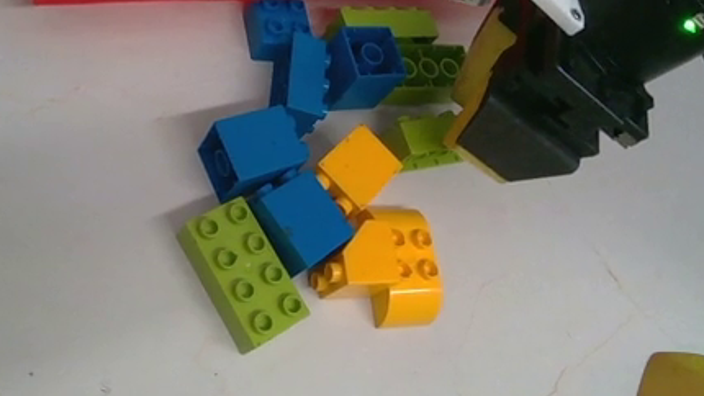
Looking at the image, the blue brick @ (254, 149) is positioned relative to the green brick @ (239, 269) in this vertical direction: up.
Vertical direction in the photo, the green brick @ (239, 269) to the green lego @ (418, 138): up.
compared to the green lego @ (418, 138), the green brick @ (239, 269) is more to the left in this shot.
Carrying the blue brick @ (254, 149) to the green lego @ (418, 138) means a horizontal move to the right in the frame.
